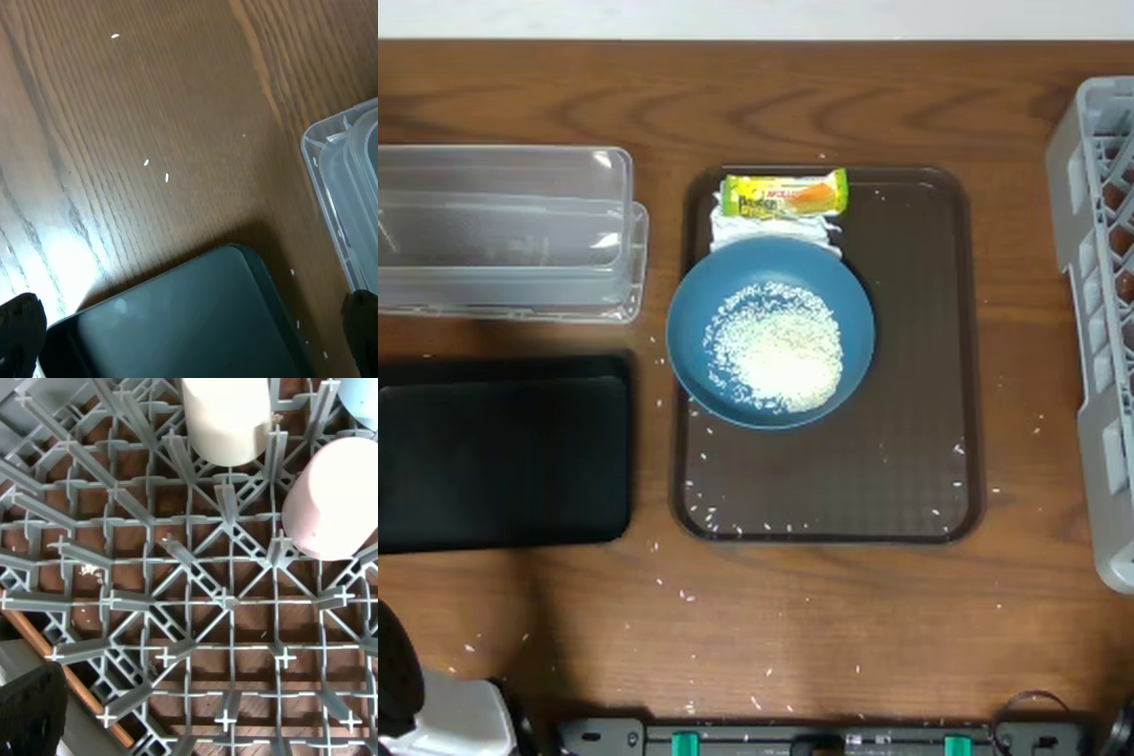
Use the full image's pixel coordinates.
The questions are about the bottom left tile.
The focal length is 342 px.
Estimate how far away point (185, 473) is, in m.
0.288
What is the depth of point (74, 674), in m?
0.283
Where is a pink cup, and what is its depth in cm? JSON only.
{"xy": [339, 497], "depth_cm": 20.7}
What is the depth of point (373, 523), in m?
0.215
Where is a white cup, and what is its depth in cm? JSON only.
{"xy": [226, 417], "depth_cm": 23.9}
